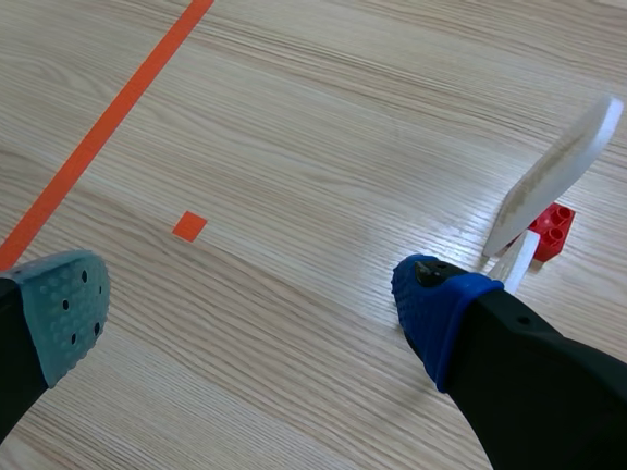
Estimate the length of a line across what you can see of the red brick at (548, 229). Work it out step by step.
Actual size ≈ 3.9 cm
Edge pixels: (537, 261), (558, 204)
Size in the image = √((558 - 537)² + (261 - 204)²) = 61 px
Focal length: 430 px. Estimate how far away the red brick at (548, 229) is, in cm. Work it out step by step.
Depth = focal length · actual size / size in the image = 430 · 3.9 / 61 = 27.5 cm
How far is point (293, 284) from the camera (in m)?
0.30
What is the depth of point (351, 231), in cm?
30.6
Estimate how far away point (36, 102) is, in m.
0.37
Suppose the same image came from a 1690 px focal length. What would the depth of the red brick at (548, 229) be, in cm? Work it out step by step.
Depth = focal length · actual size / size in the image = 1690 · 3.9 / 61 = 108.0 cm
